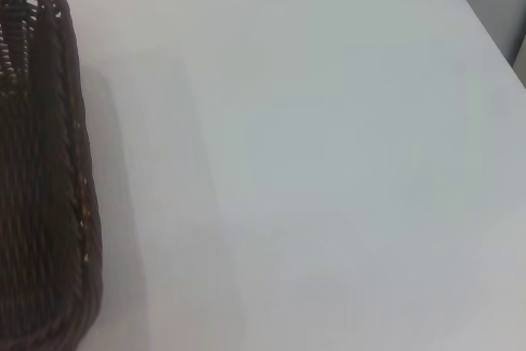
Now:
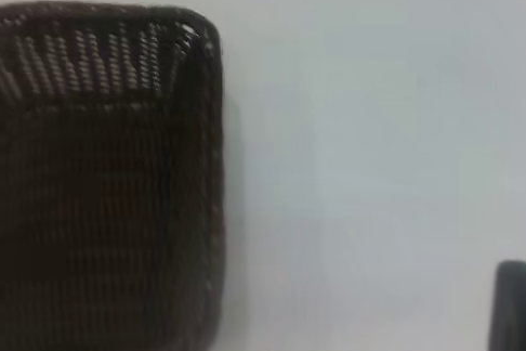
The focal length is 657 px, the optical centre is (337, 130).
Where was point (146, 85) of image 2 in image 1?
[0, 72]
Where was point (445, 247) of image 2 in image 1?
[338, 183]
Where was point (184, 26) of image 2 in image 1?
[28, 0]
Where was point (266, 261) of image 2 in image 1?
[155, 229]
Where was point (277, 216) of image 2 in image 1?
[162, 182]
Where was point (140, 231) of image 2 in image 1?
[12, 223]
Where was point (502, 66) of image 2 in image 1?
[374, 1]
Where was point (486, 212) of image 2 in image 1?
[375, 143]
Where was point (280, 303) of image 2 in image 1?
[175, 268]
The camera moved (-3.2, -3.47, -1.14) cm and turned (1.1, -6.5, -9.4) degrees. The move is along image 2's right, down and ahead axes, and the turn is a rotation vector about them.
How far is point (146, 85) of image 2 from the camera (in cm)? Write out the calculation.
Match in image 1: (0, 72)
Lens distortion: small
Without the rotation = (0, 72) rotated by (-1.1, 6.5, 9.4) degrees = (102, 42)
Shift in x = 102 − 146 = -44 px
Pixels from centre = 102 − 337 = -235 px
Depth = (focal length × move right − pixels from centre × move ahead) ÷ shift = (657 × (-3.2) − (-235) × (-1.14)) ÷ (-44) = (-2102.4 − 267.9) ÷ (-44) = -2370.3 ÷ (-44) = 53.9 cm
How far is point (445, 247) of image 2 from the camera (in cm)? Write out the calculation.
Match in image 1: (338, 183)
Lens distortion: small
Without the rotation = (338, 183) rotated by (-1.1, 6.5, 9.4) degrees = (403, 202)
Shift in y = 202 − 247 = -45 px
Pixels from centre = 202 − 130 = 72 px
Depth = (focal length × move down − pixels from centre × move ahead) ÷ shift = (657 × (-3.47) − 72 × (-1.14)) ÷ (-45) = (-2279.79 − (-82.08)) ÷ (-45) = -2197.71 ÷ (-45) = 48.8 cm
